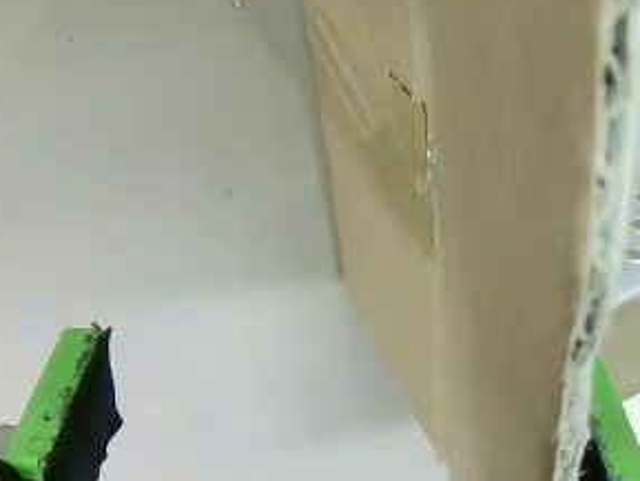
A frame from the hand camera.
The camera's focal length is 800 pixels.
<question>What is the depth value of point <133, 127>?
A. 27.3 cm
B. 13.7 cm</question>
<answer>A. 27.3 cm</answer>
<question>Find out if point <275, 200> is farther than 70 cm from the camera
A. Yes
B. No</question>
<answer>B. No</answer>
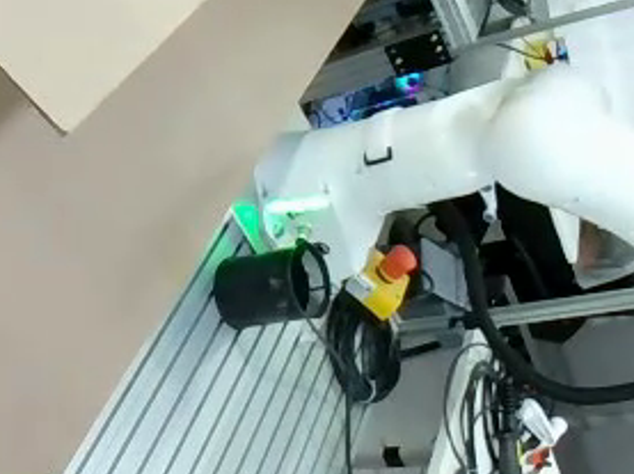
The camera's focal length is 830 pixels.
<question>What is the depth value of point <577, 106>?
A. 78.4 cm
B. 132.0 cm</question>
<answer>A. 78.4 cm</answer>
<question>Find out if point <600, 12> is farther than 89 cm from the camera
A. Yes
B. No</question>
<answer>A. Yes</answer>
